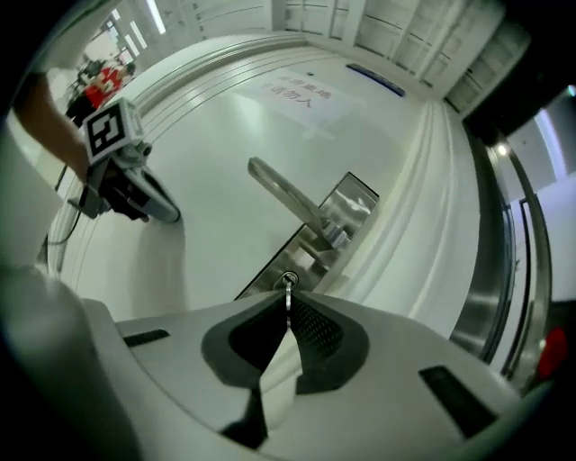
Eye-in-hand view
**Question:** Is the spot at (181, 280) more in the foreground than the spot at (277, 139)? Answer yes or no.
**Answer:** Yes

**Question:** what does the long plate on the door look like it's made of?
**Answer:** shiny metal, maybe steel

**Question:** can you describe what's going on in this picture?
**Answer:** a gripper is reaching toward the lock on a white door, which has a lever and a sign with red writing on it. on the left, someone's hand is holding another device near the door. there's a bright room with a white beamed ceiling in the background.

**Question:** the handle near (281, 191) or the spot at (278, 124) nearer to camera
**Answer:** handle near (281, 191)

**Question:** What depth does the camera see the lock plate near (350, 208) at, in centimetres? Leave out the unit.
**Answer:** 20.4

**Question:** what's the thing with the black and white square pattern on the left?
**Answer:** it's a marker cube attached to a hand-held device.

